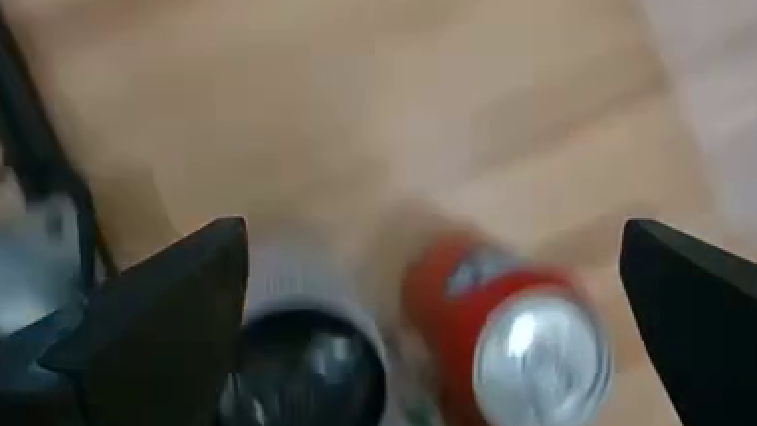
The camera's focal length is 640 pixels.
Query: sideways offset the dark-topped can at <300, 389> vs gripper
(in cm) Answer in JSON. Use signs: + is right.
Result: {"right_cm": -3.5}
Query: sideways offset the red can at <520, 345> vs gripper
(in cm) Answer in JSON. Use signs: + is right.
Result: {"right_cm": 4.0}
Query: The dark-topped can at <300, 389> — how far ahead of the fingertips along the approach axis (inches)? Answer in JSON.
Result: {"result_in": 2.4}
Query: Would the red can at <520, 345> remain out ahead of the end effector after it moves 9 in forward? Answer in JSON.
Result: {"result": false}
